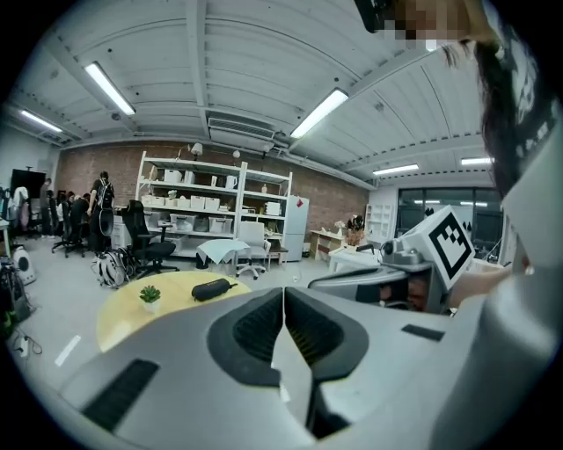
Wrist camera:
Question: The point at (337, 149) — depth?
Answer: roughly 9.5 feet

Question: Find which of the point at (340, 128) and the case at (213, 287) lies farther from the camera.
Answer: the point at (340, 128)

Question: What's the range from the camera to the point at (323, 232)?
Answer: roughly 10.8 feet

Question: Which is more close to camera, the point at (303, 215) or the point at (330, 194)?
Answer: the point at (303, 215)

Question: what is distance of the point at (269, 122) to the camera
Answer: roughly 6.7 feet

